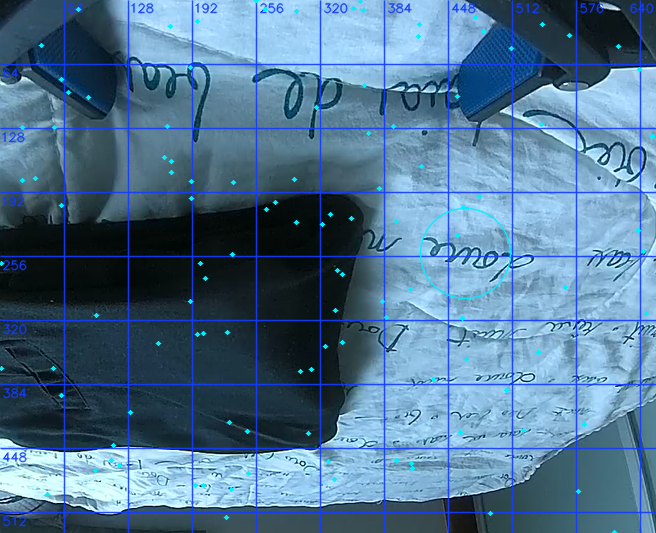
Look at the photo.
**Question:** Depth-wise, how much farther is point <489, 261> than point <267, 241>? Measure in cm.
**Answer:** 4.4 centimetres

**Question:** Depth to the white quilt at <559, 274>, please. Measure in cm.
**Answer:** 23.3 centimetres

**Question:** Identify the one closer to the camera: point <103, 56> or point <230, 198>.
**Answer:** point <103, 56>

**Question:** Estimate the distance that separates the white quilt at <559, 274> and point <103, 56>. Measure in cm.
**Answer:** 20.8 centimetres

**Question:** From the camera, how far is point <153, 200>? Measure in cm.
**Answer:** 16.9 centimetres

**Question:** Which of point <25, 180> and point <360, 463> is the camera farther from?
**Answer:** point <360, 463>

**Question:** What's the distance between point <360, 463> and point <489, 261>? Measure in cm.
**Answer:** 33.7 centimetres

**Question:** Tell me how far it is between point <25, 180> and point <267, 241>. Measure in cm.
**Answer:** 8.4 centimetres

